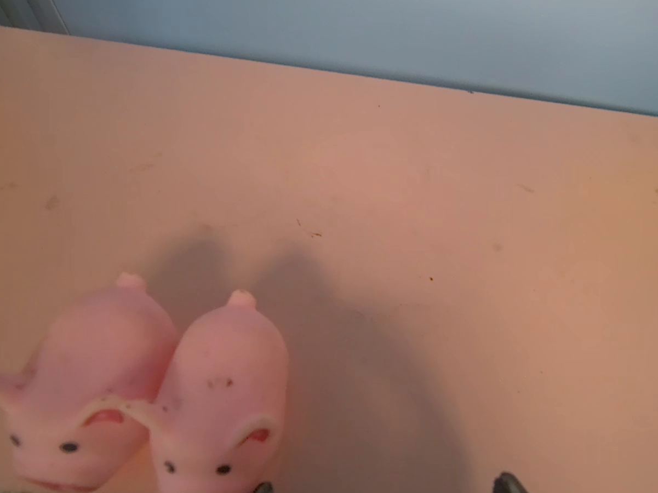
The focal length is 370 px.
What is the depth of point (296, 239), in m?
0.145
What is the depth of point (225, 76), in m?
0.194
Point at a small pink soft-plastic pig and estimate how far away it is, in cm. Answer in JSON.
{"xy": [107, 348], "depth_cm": 9.0}
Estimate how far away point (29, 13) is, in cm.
30.4
